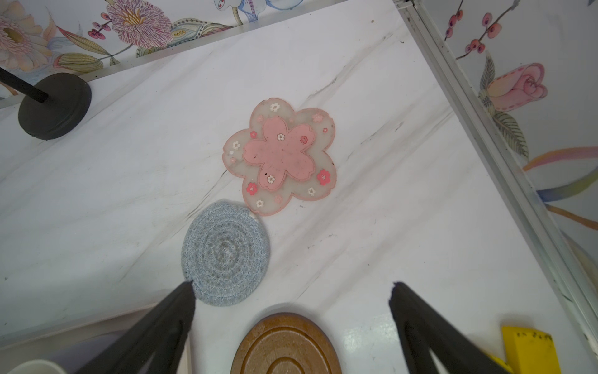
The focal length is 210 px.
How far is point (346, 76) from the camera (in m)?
0.300
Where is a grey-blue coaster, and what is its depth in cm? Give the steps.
Position in the image: (224, 253)
Edges: (191, 222), (256, 287)
Size in the image = √((256 - 191)² + (287 - 222)²) = 92 px
Real size ≈ 10.9 cm
Depth = focal length · real size / size in the image = 210 · 10.9 / 92 = 24.9 cm
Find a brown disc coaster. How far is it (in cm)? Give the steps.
Position in the image: (285, 346)
Edges: (240, 343), (331, 343)
Size in the image = 331 - 240 = 91 px
Real size ≈ 9.0 cm
Depth = focal length · real size / size in the image = 210 · 9.0 / 91 = 20.8 cm
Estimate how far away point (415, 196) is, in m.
0.240
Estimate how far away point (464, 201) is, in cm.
23.3
